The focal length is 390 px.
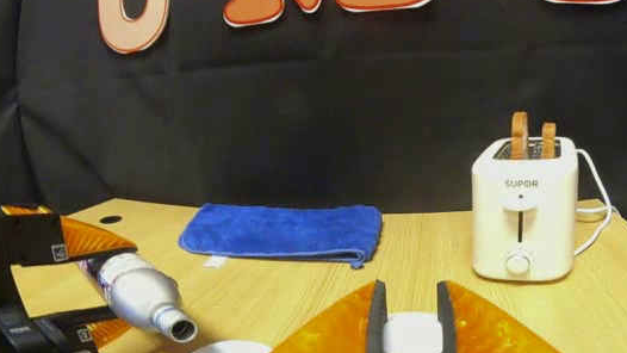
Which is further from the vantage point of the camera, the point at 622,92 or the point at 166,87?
the point at 166,87

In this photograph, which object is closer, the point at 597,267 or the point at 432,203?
the point at 597,267

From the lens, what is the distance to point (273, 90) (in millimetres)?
650

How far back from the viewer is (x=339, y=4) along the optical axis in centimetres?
55.0

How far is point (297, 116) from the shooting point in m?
0.653

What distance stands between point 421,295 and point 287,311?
16.2 centimetres

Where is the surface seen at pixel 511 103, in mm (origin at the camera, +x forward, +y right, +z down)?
(516, 303, -123)

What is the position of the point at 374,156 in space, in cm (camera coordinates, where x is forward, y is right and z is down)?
(63.4, 10.3, -3.7)

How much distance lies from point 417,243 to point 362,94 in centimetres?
28.3

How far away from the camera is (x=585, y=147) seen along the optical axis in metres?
0.497

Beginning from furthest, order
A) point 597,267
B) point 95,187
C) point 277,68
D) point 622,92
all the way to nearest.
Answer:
point 95,187
point 277,68
point 622,92
point 597,267

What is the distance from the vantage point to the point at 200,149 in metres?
0.756

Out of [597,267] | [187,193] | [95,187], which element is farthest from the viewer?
[95,187]

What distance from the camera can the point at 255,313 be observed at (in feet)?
1.461

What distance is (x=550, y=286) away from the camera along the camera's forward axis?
14.50 inches

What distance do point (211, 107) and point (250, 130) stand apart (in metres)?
0.097

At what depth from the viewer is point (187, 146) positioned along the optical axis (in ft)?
2.504

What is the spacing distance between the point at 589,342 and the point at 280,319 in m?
0.333

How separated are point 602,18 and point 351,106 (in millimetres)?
440

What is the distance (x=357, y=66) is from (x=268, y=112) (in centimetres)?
18.8

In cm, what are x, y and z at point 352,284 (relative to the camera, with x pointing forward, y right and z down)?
(48.4, 4.4, 16.2)

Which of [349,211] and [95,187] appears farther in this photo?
[95,187]

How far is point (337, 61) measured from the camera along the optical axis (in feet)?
1.933
